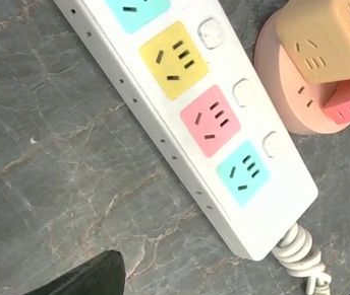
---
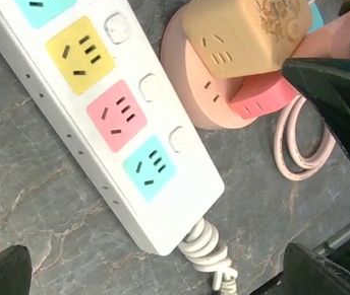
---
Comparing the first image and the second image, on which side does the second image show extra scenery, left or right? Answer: Right
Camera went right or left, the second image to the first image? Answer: Left
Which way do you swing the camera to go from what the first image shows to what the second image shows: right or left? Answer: Right
